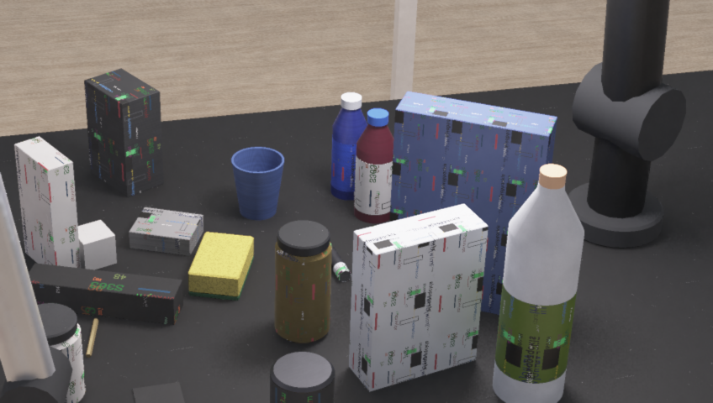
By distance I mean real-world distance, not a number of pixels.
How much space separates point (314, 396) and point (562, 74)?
2634mm

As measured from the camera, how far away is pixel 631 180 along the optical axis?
6.757ft

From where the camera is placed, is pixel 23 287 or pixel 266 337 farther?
pixel 266 337

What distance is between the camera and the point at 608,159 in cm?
205.1

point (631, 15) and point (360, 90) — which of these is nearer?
point (631, 15)

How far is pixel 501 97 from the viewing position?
248.7 centimetres

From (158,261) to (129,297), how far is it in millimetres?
146

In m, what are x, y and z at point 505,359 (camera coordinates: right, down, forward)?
(0.180, 0.191, 1.750)

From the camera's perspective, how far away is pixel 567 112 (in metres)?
2.446

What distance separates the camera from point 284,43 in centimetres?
422.9

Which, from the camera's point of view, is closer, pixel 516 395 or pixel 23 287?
pixel 23 287

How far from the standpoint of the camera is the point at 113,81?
214.1cm

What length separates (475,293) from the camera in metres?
1.789

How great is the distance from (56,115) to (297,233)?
2.127 meters

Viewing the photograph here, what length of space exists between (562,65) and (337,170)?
2.120 metres

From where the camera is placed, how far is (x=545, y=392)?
1.757 meters

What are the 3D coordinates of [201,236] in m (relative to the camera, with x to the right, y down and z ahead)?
(-0.222, 0.050, 2.079)
